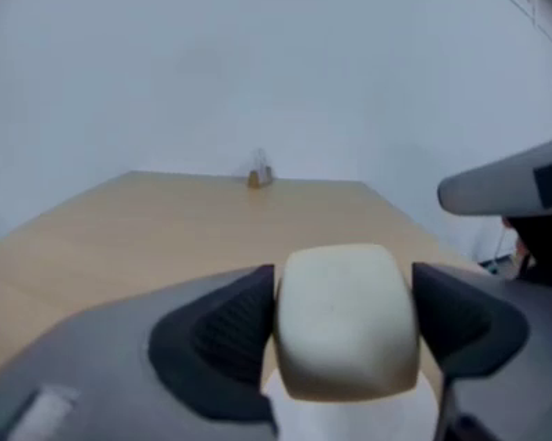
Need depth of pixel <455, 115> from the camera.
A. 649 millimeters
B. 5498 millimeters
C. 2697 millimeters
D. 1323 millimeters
A
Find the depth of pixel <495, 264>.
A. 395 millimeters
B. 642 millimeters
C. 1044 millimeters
C
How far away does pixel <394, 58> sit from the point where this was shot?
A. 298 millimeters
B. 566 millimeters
B
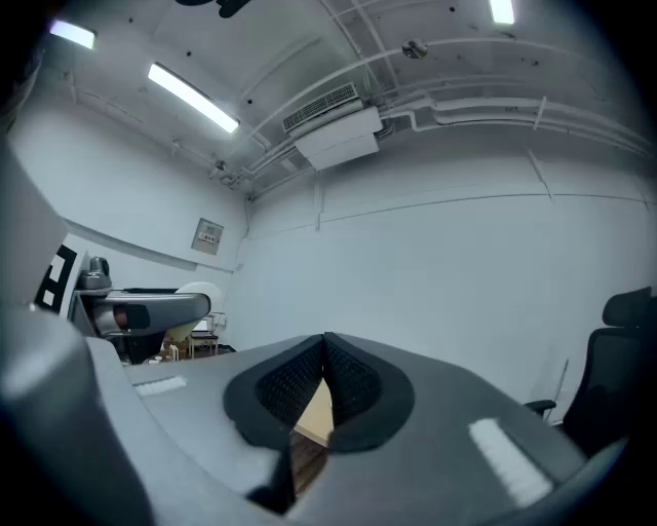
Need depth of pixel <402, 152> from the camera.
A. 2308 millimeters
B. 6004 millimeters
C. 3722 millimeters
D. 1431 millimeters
D
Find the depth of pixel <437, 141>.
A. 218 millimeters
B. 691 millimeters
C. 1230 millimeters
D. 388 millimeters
C
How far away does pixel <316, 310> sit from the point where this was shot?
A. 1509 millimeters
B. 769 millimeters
A
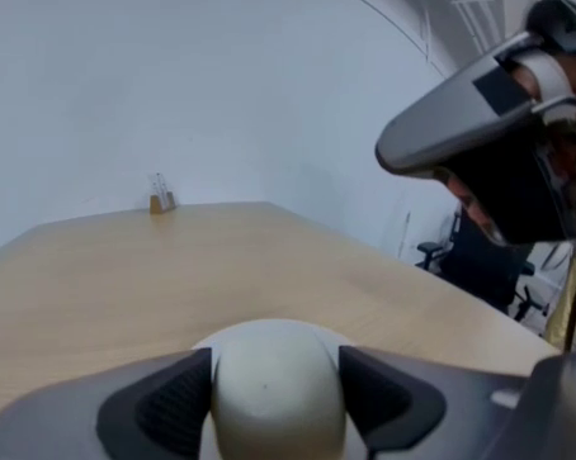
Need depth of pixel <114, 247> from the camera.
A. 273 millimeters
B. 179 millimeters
A
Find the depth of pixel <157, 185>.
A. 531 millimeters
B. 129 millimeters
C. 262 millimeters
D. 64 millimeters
A
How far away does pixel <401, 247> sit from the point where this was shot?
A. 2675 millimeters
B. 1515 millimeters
B
